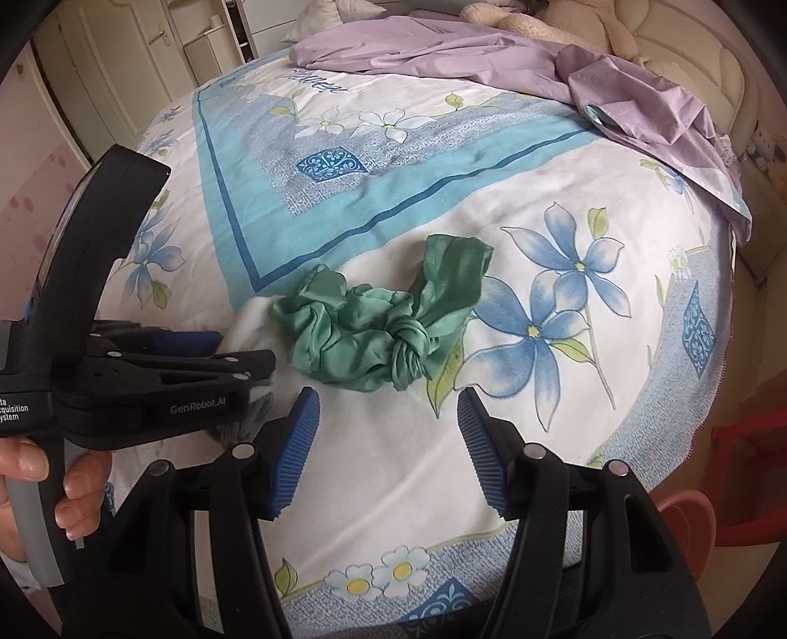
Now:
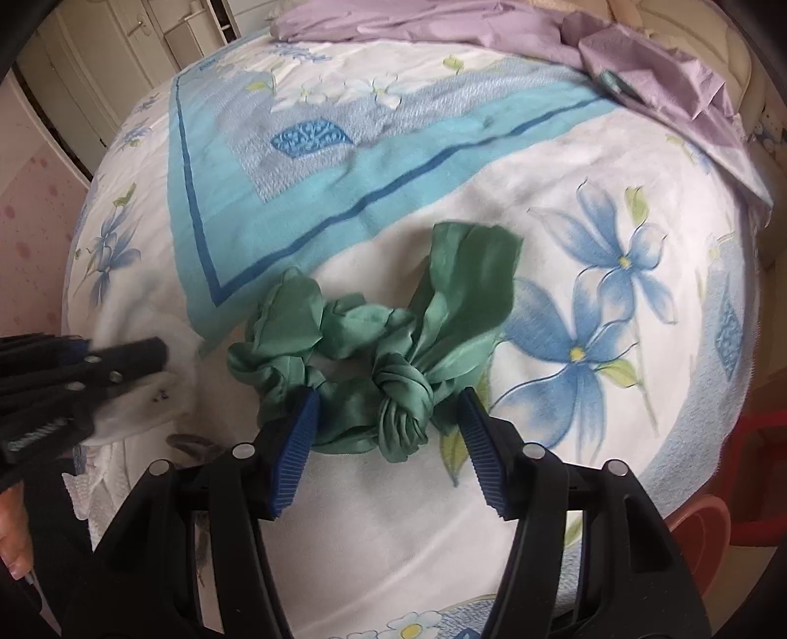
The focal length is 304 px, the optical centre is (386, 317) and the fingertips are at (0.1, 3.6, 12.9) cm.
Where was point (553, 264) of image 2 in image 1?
[516, 266]
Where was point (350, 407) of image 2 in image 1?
[372, 350]
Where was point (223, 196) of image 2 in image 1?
[258, 208]
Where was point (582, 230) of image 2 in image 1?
[544, 242]
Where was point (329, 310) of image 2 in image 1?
[350, 292]
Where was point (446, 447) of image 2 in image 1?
[430, 388]
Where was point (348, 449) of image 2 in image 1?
[360, 385]
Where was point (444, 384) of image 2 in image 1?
[433, 340]
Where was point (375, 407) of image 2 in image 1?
[389, 350]
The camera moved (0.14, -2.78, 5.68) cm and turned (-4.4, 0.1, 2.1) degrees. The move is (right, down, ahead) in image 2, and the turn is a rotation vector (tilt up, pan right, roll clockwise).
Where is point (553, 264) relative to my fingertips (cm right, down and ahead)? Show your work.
Match in image 1: (516, 266)
Lens distortion: too large to triangulate
Depth ~ 15.2 cm
Right of the camera ~ 9.5 cm
Down from the camera ~ -3.1 cm
From the fingertips = (right, down, depth) - fingertips = (9.5, -3.1, 15.2) - (0.1, 3.6, 12.9) = (9.4, -6.7, 2.3) cm
Would closing now pinch that exact spot? no
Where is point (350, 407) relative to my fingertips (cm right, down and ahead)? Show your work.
Match in image 1: (372, 350)
Lens distortion: small
Corrected for the turn = (372, 350) rotated by (4.4, -0.1, -2.1) degrees = (372, 327)
Shift in y = 327 - 407 = -80 px
Pixels from centre = 327 - 317 = 10 px
Depth = (focal length * move down - pixels from centre * move ahead) / shift = (304 * (-2.78) - 10 * 5.68) / (-80) = (-845.12 - 56.8) / (-80) = -901.92 / (-80) = 11.3 cm
Right of the camera ~ -1.4 cm
Down from the camera ~ 3.5 cm
From the fingertips = (right, down, depth) - fingertips = (-1.4, 3.5, 11.3) - (0.1, 3.6, 12.9) = (-1.5, -0.1, -1.6) cm
Would closing now pinch that exact spot? yes
